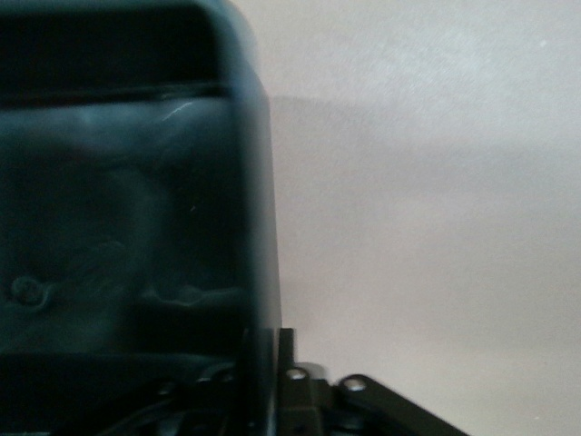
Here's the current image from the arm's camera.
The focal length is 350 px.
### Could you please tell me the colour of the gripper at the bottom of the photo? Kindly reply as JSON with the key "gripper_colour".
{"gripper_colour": "black"}

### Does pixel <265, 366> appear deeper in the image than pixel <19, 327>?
No

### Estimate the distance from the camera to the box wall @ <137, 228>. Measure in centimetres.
19.1 cm

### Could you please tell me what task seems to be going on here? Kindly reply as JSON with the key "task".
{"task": "positioning the gripper at the edge of a dark, glossy object, possibly to grasp or move it"}

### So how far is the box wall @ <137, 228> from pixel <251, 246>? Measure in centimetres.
6.3 cm

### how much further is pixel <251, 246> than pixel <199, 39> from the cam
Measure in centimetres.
3.2 cm

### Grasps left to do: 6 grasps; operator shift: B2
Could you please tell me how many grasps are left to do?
6 grasps

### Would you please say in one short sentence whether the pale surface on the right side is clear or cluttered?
The pale surface on the right is clear.

